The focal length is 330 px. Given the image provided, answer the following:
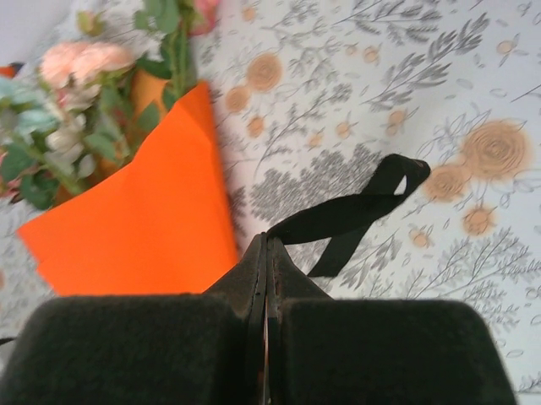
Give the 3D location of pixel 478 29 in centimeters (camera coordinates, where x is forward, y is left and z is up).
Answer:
(25.7, -16.1, 13.4)

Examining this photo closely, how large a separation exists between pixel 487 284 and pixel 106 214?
393 millimetres

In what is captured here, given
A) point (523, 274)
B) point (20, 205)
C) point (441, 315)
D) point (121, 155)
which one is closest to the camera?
point (441, 315)

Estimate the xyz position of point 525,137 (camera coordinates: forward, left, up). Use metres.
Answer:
(0.246, -0.189, 0.048)

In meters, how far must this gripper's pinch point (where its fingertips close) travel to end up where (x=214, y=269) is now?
0.204

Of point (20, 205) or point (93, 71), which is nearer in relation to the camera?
point (93, 71)

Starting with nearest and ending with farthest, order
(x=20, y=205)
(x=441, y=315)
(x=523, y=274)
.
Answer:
(x=441, y=315) < (x=523, y=274) < (x=20, y=205)

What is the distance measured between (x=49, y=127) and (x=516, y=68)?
505 millimetres

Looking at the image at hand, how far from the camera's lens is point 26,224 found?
406 mm

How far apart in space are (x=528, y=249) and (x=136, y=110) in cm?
42.8

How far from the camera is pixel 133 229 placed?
379mm

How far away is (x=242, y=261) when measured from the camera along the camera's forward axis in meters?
0.109

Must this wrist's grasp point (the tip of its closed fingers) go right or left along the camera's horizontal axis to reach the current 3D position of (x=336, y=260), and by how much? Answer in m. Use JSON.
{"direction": "right", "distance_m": 0.062}

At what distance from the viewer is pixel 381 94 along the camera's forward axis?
0.291 m

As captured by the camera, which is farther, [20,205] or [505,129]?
[20,205]

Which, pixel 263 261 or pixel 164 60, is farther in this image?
pixel 164 60

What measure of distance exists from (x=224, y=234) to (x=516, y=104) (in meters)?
0.270

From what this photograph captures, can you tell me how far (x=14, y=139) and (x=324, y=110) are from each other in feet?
1.255

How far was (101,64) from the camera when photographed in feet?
1.235

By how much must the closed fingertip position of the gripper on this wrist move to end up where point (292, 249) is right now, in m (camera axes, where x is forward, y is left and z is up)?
(0.186, -0.022, -0.029)

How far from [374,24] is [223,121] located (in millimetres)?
176

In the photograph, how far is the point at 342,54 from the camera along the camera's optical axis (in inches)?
12.00

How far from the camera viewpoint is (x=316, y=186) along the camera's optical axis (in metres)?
0.321

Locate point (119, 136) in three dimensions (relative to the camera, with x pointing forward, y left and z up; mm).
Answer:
(389, 179, 76)

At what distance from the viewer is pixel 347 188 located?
307 mm

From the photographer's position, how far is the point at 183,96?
1.190 ft

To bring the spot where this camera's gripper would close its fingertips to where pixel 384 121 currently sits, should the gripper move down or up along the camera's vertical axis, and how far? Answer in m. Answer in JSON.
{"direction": "up", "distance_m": 0.089}
